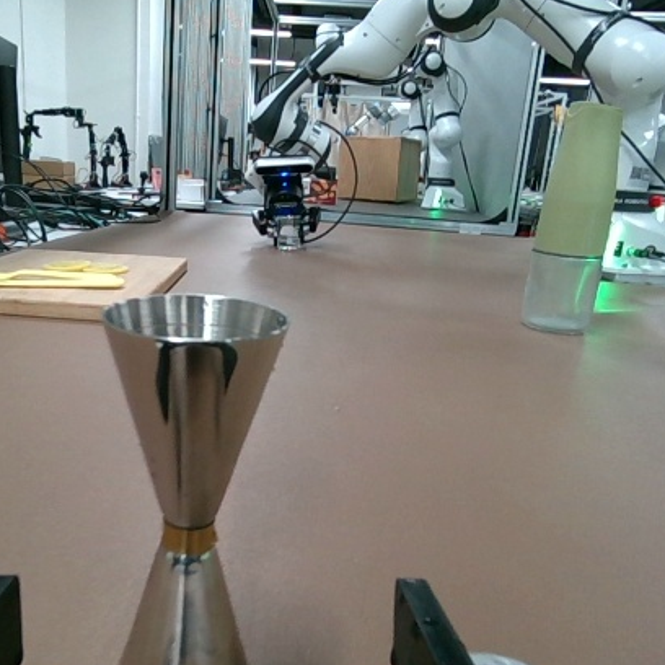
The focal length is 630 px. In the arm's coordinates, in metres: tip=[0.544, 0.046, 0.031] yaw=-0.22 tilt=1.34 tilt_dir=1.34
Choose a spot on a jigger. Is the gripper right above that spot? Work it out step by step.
Jigger: at (189, 501)
Where the gripper would land: (210, 589)
Offset right in the picture: about -0.007 m
Offset up in the picture: about 0.009 m
Picture right, in the arm's axes = (cos(yaw), sin(yaw)) = (cos(-0.22), sin(-0.22)) = (0.976, -0.218)
Picture up, in the arm's axes = (-sin(yaw), cos(yaw)) = (0.218, 0.976)
Move = offset right * picture right + offset up * picture up = -0.007 * (0.976, -0.218) + 0.009 * (0.218, 0.976) = (-0.005, 0.010) m
New position = tip + move = (0.544, 0.046) + (-0.005, 0.010) = (0.539, 0.056) m
Length of the move = sqrt((-0.005)^2 + 0.010^2) = 0.011 m
Lined up (within 0.02 m)? 0.011 < 0.02, so yes
